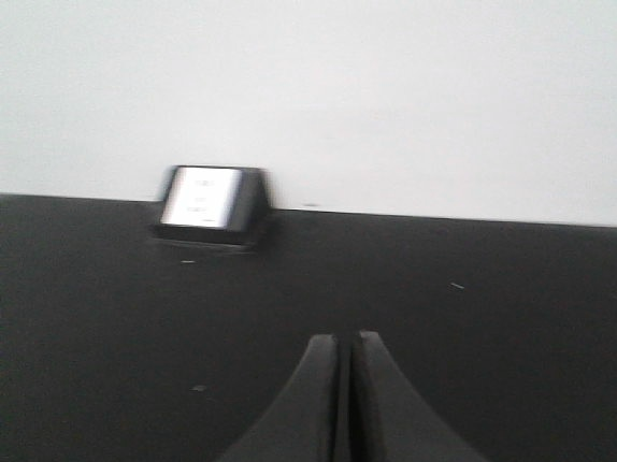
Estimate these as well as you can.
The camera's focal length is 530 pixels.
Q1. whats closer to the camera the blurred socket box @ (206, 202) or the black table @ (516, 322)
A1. the black table

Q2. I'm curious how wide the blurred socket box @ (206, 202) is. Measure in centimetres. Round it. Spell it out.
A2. sixteen centimetres

